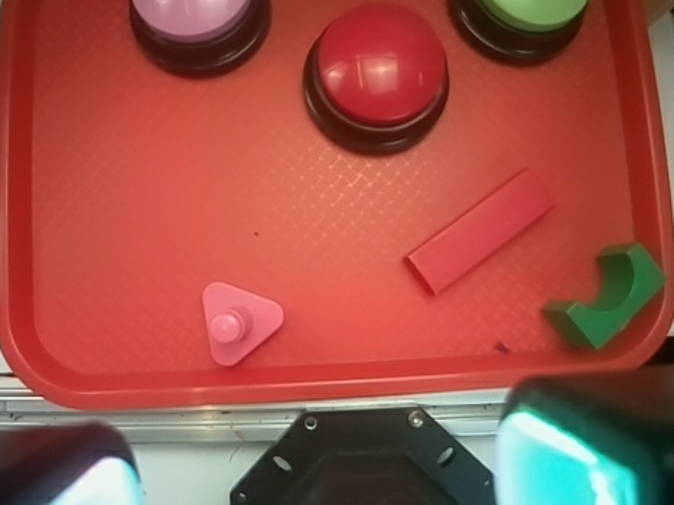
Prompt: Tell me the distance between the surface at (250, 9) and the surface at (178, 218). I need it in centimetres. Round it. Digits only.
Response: 13

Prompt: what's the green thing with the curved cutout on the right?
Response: It's a green arch-shaped toy block.

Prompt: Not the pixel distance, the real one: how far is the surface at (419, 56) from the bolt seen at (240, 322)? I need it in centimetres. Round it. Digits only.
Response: 18

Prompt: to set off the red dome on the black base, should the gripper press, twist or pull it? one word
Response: Press

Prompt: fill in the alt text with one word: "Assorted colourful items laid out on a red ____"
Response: tray

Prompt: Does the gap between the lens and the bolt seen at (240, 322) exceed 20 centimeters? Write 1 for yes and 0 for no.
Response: 1

